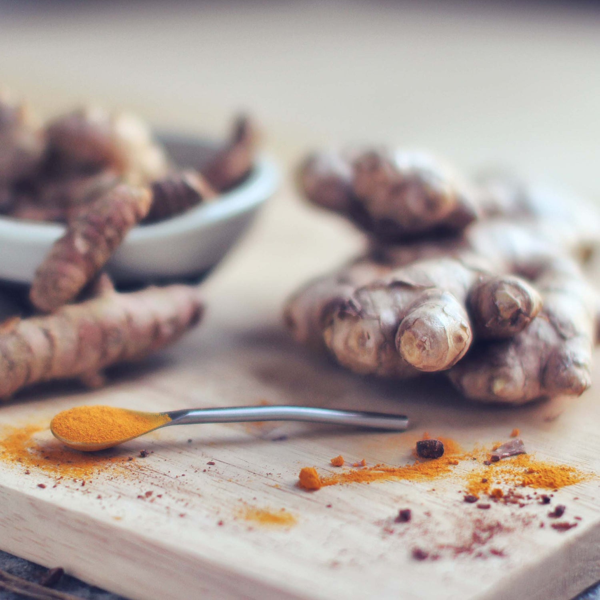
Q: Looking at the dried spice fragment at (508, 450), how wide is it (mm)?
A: 4 mm
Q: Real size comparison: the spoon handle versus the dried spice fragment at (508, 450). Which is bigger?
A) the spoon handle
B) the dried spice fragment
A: A
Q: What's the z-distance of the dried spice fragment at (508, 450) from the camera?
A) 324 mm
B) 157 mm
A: A
